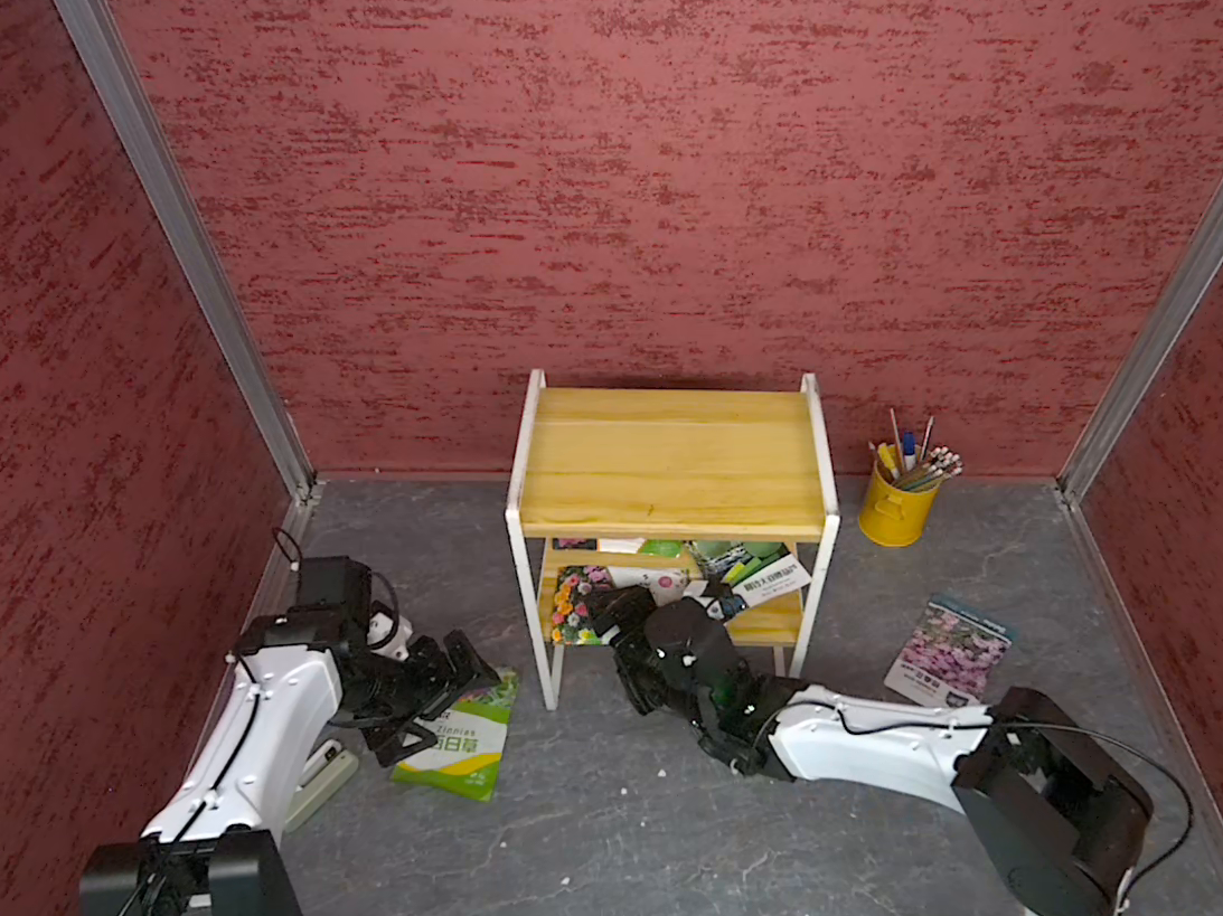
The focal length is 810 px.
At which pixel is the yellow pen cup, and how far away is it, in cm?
(899, 506), 108.8 cm
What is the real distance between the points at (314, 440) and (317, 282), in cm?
28.2
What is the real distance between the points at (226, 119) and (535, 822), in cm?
83.1
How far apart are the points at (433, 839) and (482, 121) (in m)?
0.776
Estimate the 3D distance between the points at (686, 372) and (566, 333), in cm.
17.2
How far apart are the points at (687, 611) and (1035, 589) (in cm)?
64.4
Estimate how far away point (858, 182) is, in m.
0.911
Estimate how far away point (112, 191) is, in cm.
83.8
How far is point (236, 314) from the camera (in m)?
1.033
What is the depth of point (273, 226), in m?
0.958
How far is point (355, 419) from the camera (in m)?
1.193
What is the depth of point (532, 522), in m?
0.736
